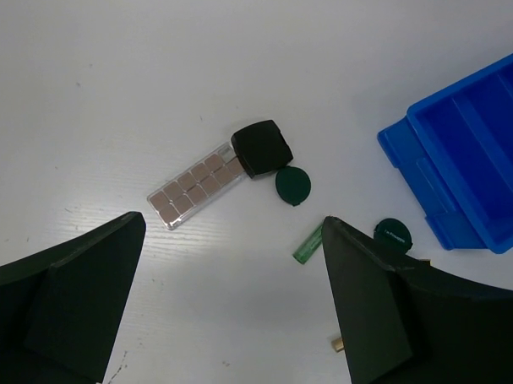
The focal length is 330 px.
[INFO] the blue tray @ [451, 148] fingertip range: 44.4cm
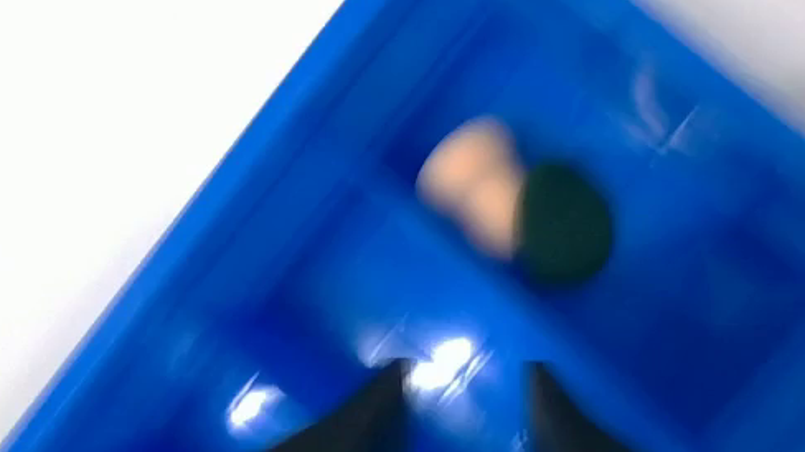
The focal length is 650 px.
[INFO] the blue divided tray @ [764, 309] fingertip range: 15.8cm
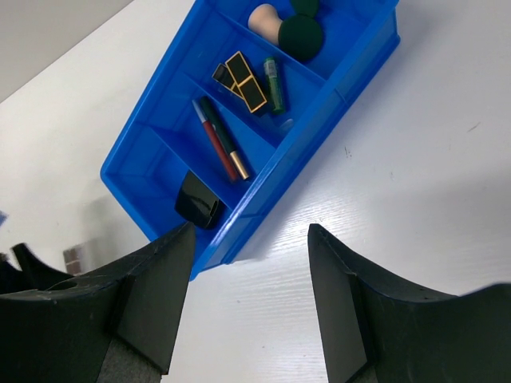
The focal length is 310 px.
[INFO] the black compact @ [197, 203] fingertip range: 27.5cm
